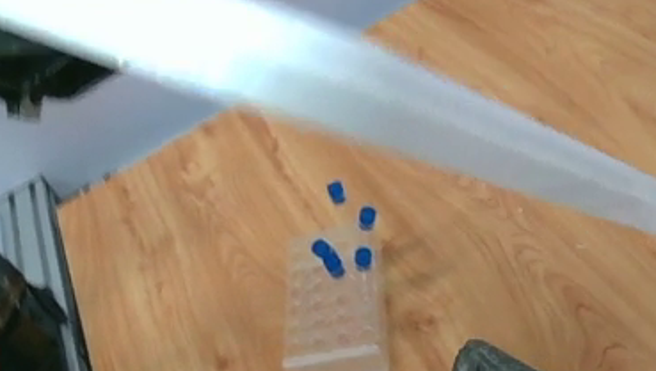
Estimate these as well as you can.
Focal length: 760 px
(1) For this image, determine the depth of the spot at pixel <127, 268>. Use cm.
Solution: Somewhere near 76.2 cm.
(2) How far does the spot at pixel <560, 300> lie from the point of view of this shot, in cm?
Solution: Depth: 57.7 cm.
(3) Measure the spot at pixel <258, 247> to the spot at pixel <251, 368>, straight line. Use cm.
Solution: Roughly 13.7 cm.
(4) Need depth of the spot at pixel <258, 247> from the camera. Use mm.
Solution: Estimated at 723 mm.
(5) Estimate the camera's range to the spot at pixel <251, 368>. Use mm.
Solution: The depth is 621 mm.
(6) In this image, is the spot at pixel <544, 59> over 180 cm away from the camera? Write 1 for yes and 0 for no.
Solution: 0
